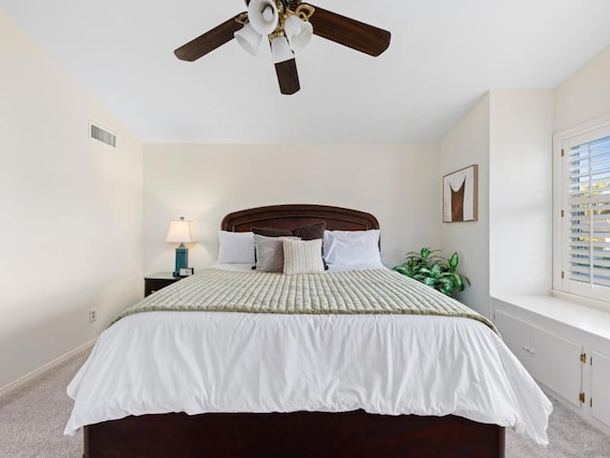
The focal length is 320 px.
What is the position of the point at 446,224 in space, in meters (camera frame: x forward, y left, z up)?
(3.88, -1.68, 0.05)

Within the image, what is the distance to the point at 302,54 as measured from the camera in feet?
8.55

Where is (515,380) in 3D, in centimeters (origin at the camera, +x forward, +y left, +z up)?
(148, -94, -68)

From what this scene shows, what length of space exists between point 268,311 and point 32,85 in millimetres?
2573

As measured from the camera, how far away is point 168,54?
2.60 meters

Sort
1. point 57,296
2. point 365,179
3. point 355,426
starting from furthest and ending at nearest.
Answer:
point 365,179 > point 57,296 > point 355,426

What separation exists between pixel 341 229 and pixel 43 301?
2972mm

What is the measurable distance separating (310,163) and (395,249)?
1494 millimetres

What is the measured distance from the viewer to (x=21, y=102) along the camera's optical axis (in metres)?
2.35

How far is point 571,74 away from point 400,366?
286cm

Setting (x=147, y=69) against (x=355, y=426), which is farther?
(x=147, y=69)

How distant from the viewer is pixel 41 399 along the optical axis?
7.04ft

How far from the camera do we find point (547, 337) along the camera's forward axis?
7.54 feet

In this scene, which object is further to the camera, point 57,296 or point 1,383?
point 57,296

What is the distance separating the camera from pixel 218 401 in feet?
4.65

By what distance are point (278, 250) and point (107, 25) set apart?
2.18m

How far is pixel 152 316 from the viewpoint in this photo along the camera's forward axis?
1.52 meters

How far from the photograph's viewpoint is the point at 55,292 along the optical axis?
267 cm

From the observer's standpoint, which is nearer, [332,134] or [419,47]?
[419,47]

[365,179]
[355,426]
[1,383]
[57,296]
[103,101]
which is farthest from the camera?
[365,179]

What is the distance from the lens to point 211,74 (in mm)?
2818

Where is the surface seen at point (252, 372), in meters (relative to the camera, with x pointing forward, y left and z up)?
(1.44, 0.23, -0.64)

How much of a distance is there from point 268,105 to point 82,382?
9.00 ft
